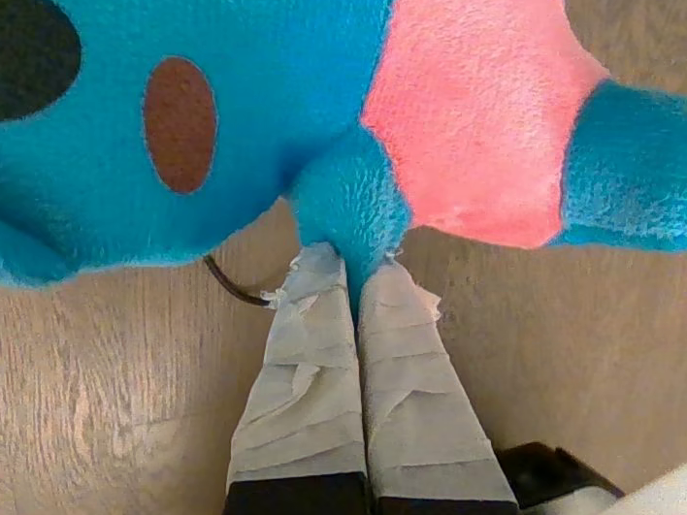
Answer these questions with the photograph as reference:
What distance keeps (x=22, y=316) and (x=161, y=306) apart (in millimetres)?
144

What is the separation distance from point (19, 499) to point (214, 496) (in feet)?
0.77

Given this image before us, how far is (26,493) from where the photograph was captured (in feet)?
2.23

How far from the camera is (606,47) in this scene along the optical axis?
868 mm

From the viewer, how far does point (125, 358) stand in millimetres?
686

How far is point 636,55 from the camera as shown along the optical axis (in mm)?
895

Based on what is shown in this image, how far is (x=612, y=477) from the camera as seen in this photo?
3.717ft

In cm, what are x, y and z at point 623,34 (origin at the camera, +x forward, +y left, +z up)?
(87.7, -36.0, 28.9)

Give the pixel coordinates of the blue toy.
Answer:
[128,100]

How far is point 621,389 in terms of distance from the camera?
3.540 ft

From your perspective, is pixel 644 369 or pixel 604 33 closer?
pixel 604 33

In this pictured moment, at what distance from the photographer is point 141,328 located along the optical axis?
68.3 cm

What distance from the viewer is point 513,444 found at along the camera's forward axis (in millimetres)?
1000

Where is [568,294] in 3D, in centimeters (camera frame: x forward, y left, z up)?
(96.1, -32.5, -5.5)

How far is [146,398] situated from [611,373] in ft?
2.45

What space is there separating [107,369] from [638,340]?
83.0 centimetres

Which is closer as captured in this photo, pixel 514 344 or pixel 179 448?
pixel 179 448

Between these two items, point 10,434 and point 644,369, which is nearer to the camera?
point 10,434
